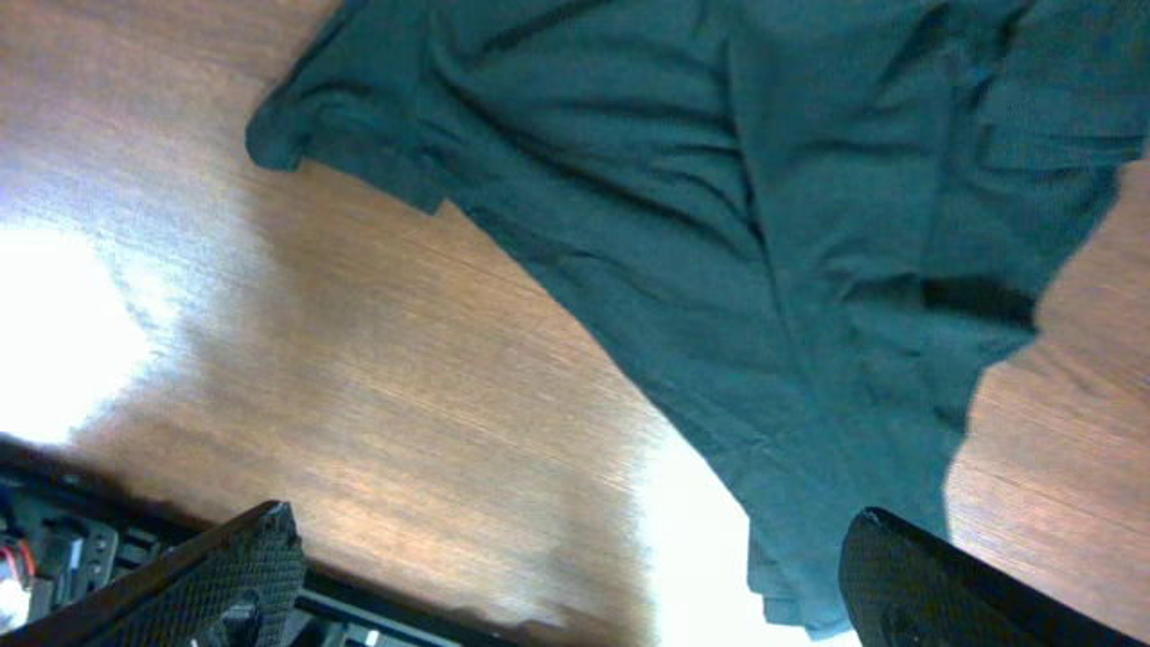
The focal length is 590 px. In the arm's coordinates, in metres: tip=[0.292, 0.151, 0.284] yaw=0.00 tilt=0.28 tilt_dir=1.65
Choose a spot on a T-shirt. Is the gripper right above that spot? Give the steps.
T-shirt: at (793, 182)
Going straight down, the gripper lands at: (583, 305)
Error right in the image ≈ 0.132 m
Error up in the image ≈ 0.080 m
Image right, in the arm's axes = (cos(yaw), sin(yaw)) = (cos(0.00), sin(0.00)) = (1.000, 0.000)
Image up, in the arm's axes = (-sin(yaw), cos(yaw)) = (0.000, 1.000)
Move = error right × image right + error up × image up = 0.132 × (1.000, 0.000) + 0.080 × (0.000, 1.000) = (0.132, 0.080) m
Target = tip + move = (0.292, 0.151) + (0.132, 0.080) = (0.424, 0.231) m
Length of the move = √(0.132² + 0.080²) = 0.154 m
Lined up (within 0.02 m)? 0.154 ≥ 0.02, so no
